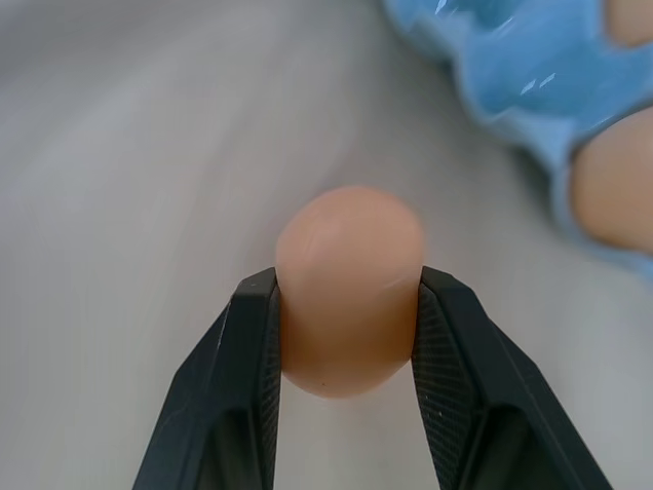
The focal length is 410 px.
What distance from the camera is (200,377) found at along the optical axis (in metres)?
0.062

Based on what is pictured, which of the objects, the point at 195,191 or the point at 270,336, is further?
the point at 195,191

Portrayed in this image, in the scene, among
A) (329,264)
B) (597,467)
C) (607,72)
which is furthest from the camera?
(607,72)

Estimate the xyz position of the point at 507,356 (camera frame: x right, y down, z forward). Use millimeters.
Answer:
(28, 17, 63)

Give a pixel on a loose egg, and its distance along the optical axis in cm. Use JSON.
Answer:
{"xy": [348, 288], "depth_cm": 8.0}

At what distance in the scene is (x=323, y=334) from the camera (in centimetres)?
8.1

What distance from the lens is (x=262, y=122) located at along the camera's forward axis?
16.3 centimetres

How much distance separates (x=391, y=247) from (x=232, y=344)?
0.036 metres

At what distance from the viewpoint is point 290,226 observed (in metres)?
0.090

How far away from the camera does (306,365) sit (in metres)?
0.083

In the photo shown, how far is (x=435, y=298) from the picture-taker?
0.073 meters

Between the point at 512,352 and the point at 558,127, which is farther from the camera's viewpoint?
the point at 558,127

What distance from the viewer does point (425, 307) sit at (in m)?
0.077

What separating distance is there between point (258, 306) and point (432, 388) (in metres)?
0.035

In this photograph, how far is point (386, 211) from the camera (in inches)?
3.38

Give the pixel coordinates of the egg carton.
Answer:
(523,82)

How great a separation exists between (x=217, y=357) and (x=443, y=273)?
0.047 m

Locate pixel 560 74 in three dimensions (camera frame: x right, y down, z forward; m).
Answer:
(0.076, -0.055, 0.131)
